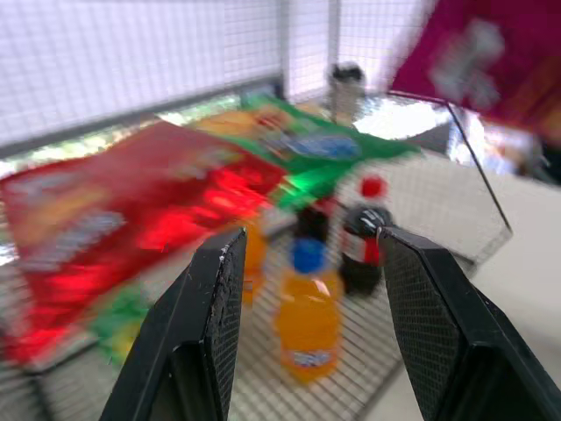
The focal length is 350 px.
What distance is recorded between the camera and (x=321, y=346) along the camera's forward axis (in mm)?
298

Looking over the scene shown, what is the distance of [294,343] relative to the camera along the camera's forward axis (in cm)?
29.2

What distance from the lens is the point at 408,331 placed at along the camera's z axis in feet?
0.267

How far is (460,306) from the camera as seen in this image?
0.213 ft

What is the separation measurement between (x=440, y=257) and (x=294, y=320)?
0.221 meters

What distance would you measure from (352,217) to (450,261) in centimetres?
29.0

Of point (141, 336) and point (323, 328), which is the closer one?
point (141, 336)

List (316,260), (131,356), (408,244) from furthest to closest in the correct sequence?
(316,260)
(408,244)
(131,356)

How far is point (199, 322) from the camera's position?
0.205 feet

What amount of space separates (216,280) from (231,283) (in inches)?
0.51

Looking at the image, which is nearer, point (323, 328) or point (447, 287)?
point (447, 287)

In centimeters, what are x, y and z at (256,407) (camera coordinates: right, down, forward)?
(-2.2, 17.9, 31.4)

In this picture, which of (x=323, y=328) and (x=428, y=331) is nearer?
(x=428, y=331)

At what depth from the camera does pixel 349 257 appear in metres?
0.386

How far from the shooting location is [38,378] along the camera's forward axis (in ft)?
1.093

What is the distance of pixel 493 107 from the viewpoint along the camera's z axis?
19.8 cm

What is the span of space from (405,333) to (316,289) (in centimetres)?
19.1

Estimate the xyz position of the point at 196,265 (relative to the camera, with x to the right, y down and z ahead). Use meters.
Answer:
(-0.018, 0.011, 0.074)

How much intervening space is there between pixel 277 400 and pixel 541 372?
30.8 cm

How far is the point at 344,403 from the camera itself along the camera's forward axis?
0.317m

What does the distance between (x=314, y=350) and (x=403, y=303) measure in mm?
234

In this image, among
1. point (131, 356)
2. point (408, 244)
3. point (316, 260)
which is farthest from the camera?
point (316, 260)

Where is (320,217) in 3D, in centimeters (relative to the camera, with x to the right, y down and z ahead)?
(4.9, 0.7, 42.0)
